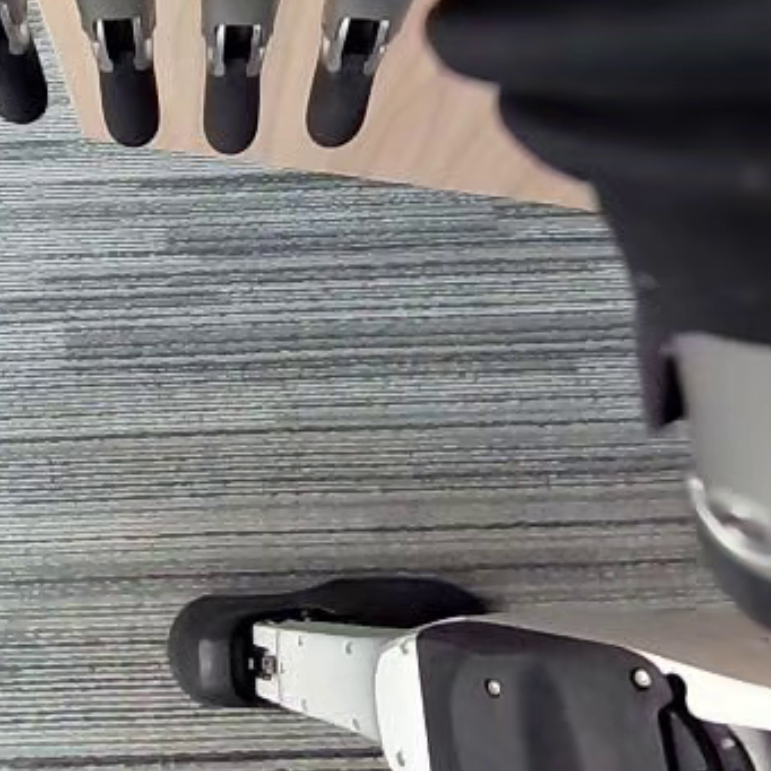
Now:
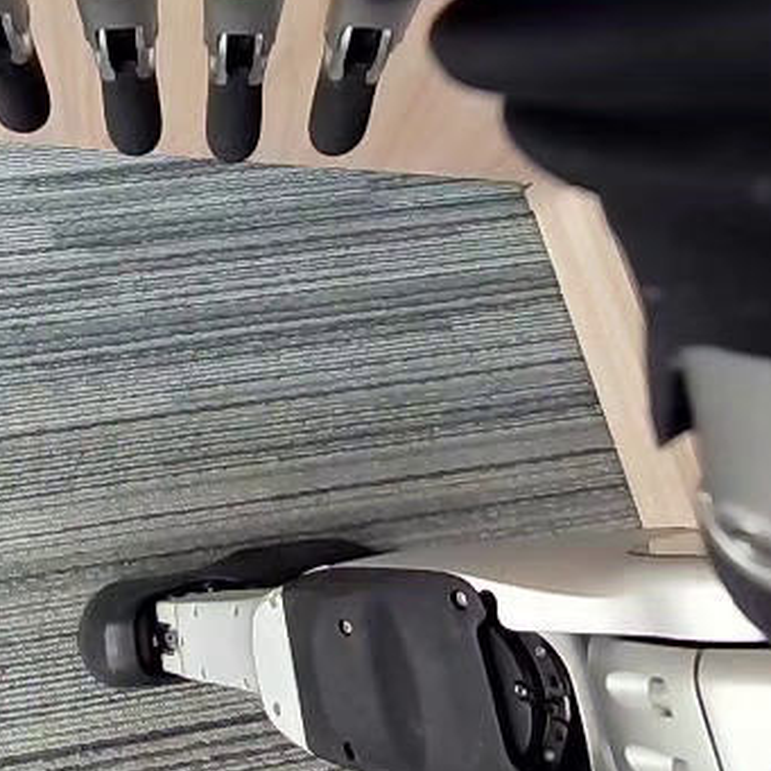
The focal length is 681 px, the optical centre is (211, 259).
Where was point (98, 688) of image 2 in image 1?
[184, 700]
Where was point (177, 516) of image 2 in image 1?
[274, 536]
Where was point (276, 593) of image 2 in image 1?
[408, 639]
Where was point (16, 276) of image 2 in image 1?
[128, 277]
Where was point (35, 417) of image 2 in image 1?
[138, 419]
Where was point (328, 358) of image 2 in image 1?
[440, 389]
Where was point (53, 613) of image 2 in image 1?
[143, 618]
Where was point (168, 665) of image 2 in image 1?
[262, 690]
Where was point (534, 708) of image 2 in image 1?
out of view
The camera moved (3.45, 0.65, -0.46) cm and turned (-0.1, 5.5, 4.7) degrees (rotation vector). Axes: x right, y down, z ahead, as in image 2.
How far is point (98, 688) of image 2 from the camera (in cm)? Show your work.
In image 1: (184, 700)
Lens distortion: small
Corrected for the turn = (184, 700) rotated by (0.1, -5.5, -4.7) degrees = (155, 704)
Shift in x = 155 − 98 = 57 px
Pixels from centre = 155 − 211 = -56 px
Depth = (focal length × move right − pixels from centre × move ahead) / shift = (681 × 3.45 − (-56) × (-0.46)) / 57 = (2349.45 − 25.76) / 57 = 2323.69 / 57 = 40.8 cm
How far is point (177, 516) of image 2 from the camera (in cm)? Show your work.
In image 1: (274, 536)
Lens distortion: small
Corrected for the turn = (274, 536) rotated by (0.1, -5.5, -4.7) degrees = (231, 530)
Shift in x = 231 − 177 = 54 px
Pixels from centre = 231 − 211 = 20 px
Depth = (focal length × move right − pixels from centre × move ahead) / shift = (681 × 3.45 − 20 × (-0.46)) / 54 = (2349.45 − (-9.2)) / 54 = 2358.65 / 54 = 43.7 cm
